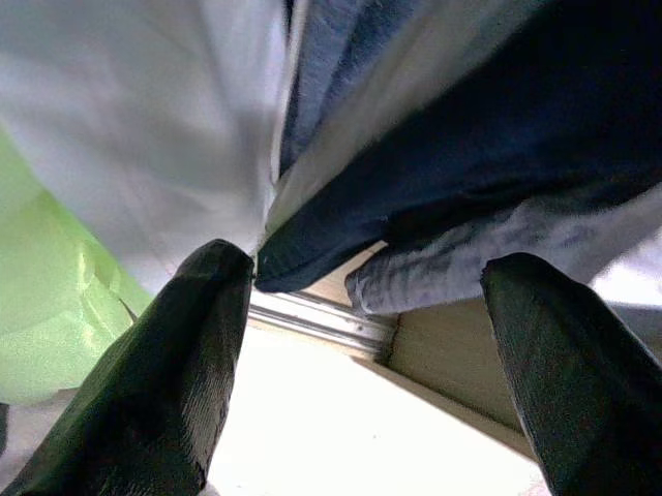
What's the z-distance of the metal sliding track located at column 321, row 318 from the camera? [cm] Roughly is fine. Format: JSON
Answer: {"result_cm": 75}
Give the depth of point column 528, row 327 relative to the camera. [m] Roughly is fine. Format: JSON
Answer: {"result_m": 0.08}
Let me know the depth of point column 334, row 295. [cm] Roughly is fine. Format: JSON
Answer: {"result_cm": 74}
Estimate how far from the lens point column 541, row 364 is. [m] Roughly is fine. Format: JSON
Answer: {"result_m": 0.08}
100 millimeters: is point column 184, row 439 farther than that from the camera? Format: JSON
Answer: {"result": false}
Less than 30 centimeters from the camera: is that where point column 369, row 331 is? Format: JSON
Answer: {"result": false}
